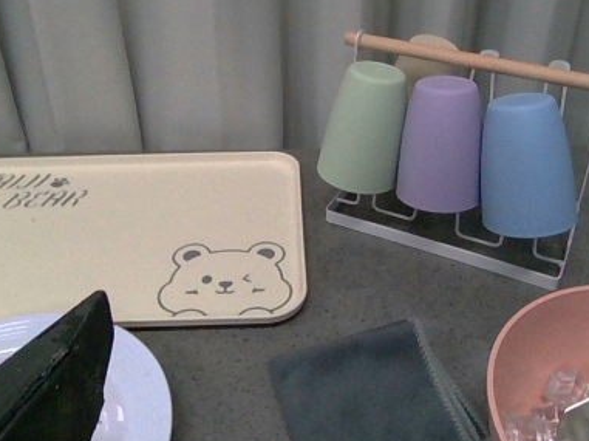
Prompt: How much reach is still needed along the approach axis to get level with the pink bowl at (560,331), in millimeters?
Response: 219 mm.

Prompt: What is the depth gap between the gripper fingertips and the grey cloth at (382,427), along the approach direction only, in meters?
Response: 0.195 m.

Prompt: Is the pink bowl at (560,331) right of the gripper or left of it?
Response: Right.

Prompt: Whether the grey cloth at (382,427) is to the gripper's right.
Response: Yes.

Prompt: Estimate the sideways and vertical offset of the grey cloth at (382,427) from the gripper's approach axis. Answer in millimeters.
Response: Right 45 mm, down 289 mm.

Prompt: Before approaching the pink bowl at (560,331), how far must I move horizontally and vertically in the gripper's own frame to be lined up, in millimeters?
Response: Right 160 mm, down 224 mm.

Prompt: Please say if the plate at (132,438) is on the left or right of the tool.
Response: Left.

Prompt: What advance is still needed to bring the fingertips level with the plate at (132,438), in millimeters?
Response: 173 mm.

